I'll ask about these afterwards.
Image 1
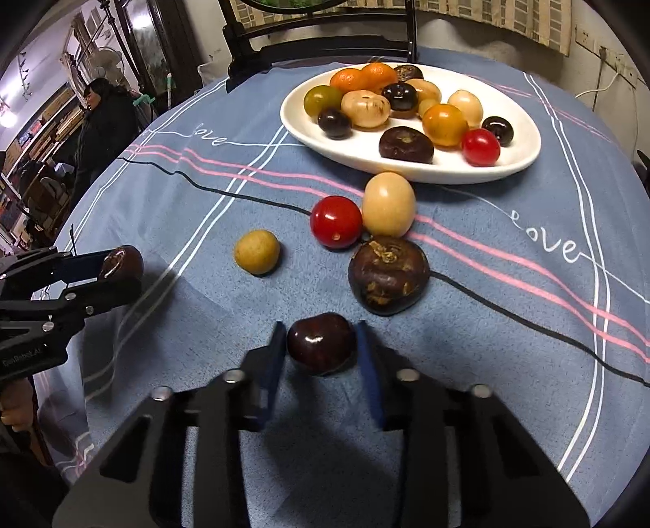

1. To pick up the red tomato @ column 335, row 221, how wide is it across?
31 mm
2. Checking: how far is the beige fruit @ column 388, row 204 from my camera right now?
128 mm
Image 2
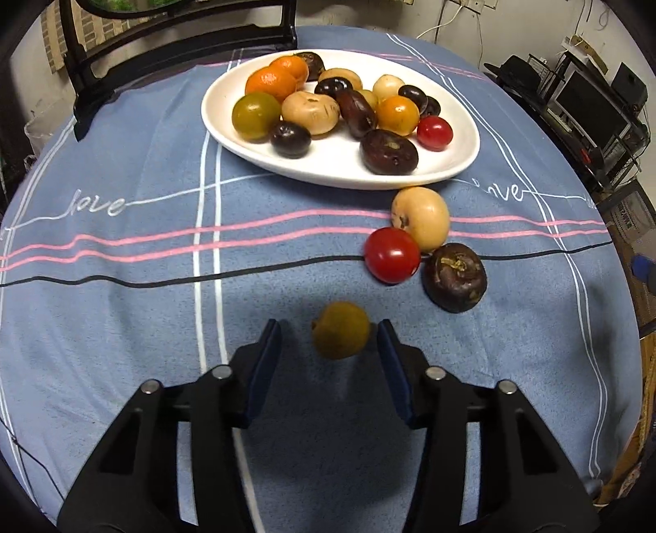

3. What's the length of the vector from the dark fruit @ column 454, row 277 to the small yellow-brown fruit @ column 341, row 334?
72 mm
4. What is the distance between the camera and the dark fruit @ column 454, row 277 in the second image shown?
130 mm
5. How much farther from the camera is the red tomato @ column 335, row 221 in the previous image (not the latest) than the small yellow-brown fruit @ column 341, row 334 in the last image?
25 mm
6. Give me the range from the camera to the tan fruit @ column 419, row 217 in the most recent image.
134 mm
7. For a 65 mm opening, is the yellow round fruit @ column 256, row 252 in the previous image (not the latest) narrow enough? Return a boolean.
true
